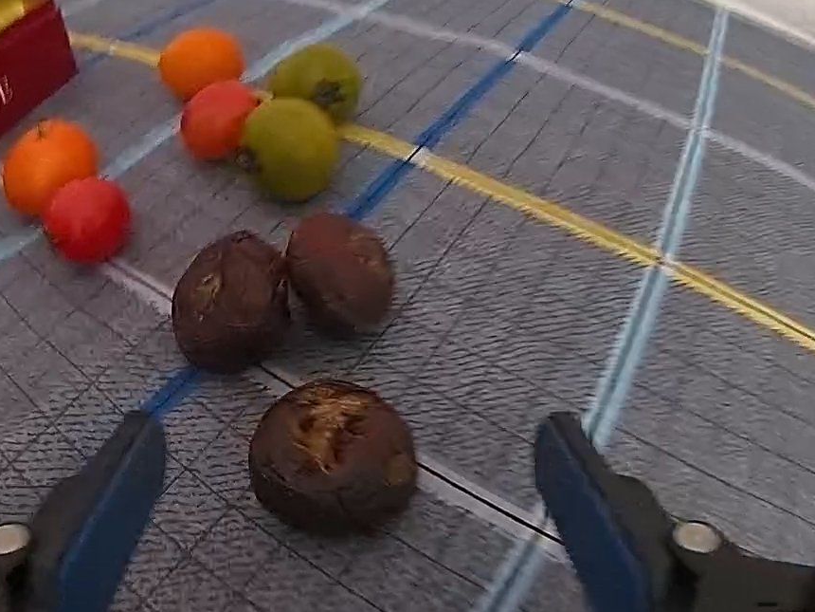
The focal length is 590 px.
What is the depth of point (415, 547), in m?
0.129
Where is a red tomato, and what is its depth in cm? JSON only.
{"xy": [86, 221], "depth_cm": 17.8}
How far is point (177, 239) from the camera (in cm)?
20.3
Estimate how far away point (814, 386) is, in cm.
14.8
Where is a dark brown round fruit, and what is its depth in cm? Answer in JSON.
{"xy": [329, 456], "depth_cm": 12.2}
